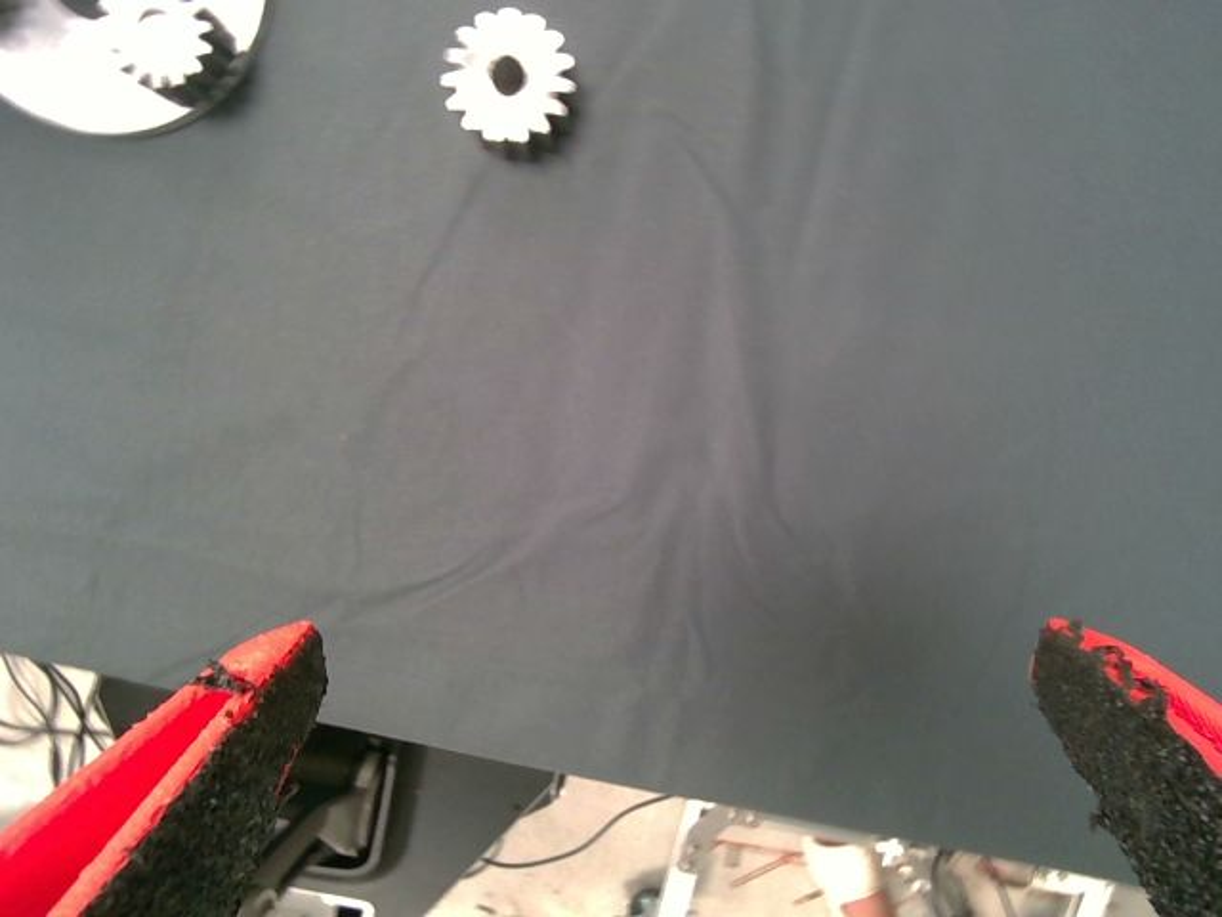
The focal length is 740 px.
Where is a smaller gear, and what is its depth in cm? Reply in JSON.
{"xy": [510, 81], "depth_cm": 30.4}
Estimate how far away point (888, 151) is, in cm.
33.0
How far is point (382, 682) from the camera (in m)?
0.363
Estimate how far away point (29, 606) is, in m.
0.353
